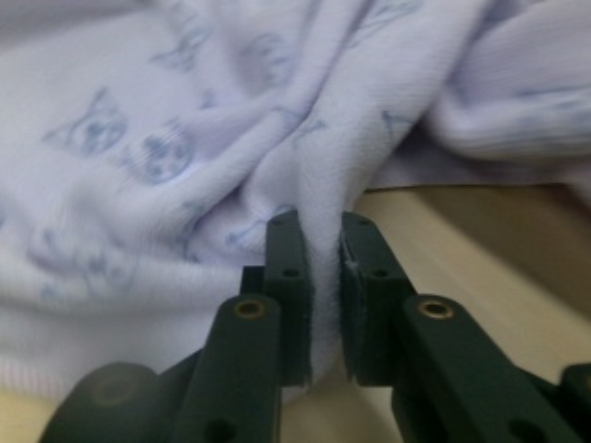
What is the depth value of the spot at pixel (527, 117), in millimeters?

Estimated at 110 millimeters.

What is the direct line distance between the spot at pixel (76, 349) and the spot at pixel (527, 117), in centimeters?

The distance is about 13.5 centimeters.

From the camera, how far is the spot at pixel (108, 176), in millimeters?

It's about 129 millimeters away.

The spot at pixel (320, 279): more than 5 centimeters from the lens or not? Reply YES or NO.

YES

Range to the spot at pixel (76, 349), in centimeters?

Somewhere near 10.3 centimeters.

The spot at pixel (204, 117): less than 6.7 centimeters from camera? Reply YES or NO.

NO

